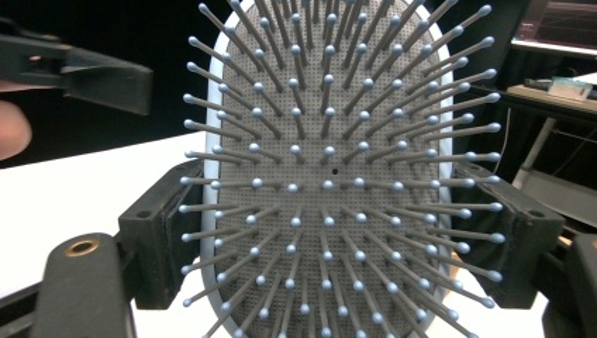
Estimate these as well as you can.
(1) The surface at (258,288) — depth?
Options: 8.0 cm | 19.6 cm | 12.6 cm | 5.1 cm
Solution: 8.0 cm
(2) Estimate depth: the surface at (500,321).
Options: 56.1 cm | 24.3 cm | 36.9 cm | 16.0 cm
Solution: 24.3 cm
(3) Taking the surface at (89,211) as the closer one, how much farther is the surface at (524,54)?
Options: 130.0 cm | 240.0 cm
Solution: 130.0 cm
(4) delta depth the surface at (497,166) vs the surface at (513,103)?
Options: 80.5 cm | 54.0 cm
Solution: 54.0 cm
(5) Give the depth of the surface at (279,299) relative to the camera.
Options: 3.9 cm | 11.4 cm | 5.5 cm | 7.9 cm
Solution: 7.9 cm
